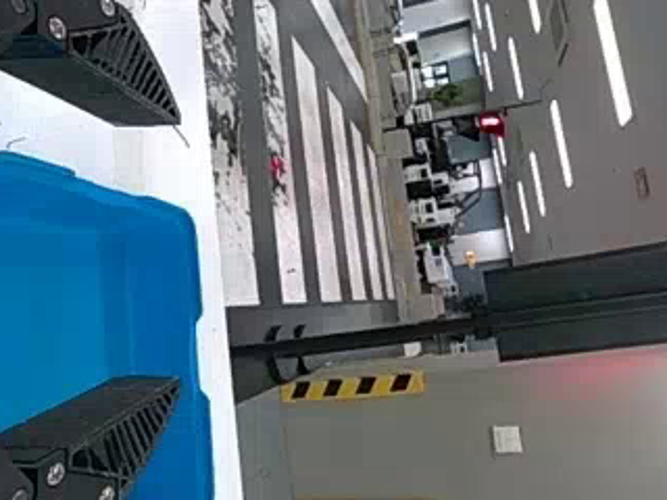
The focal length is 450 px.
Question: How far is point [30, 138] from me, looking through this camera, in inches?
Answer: About 16.5 inches from the camera.

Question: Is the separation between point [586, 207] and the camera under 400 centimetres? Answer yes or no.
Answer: No.

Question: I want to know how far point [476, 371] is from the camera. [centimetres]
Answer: 227.8 centimetres or so.

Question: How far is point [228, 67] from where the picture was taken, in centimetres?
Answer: Depth: 256.3 centimetres.

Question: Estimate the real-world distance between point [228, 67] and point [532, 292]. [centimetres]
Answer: Roughly 201.1 centimetres in a straight line.

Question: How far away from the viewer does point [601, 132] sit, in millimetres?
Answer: The depth is 4725 millimetres.

